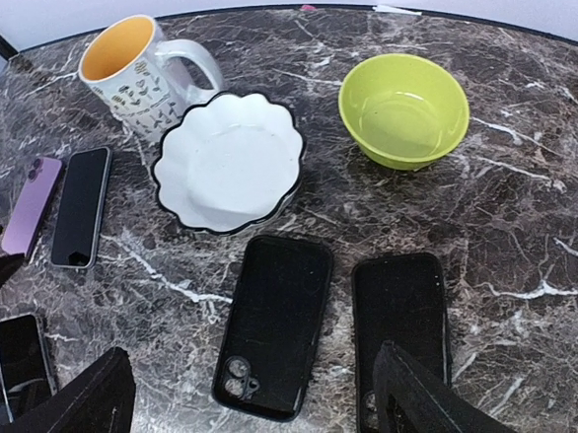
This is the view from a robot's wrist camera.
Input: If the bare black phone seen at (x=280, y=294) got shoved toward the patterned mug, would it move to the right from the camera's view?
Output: No.
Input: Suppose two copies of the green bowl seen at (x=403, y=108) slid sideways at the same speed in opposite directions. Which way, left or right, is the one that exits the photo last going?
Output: Left.
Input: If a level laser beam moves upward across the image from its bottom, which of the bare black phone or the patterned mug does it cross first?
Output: The bare black phone.
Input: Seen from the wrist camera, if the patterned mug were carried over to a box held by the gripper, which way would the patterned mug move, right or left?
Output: Right.
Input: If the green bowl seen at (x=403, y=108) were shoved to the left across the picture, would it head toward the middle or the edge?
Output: The middle.
